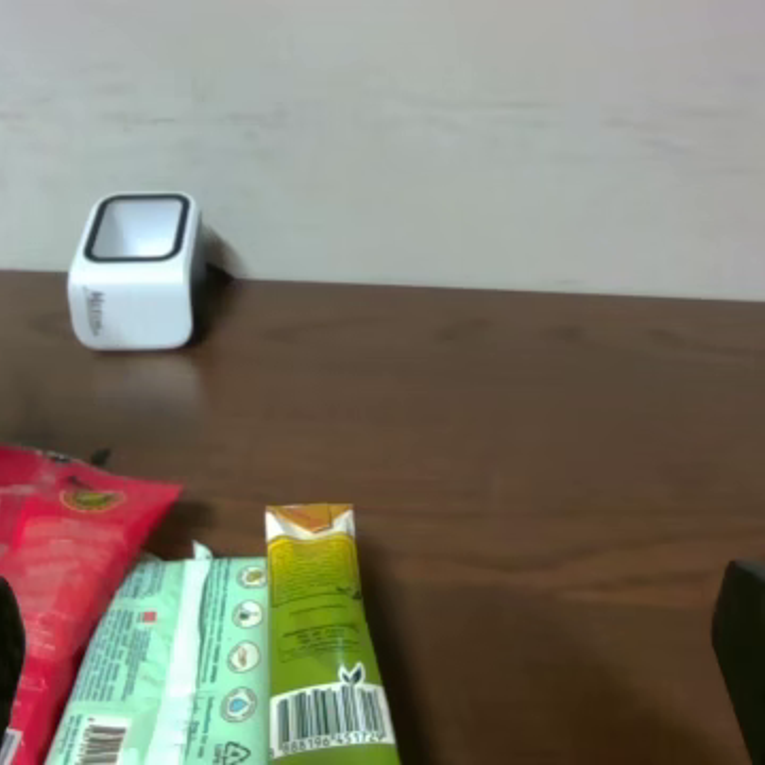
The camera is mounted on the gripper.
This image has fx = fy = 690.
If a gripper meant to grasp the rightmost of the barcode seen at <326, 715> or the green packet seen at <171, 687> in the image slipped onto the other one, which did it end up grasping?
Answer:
The green packet.
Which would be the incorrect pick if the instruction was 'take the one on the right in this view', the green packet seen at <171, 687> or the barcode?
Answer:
The green packet.
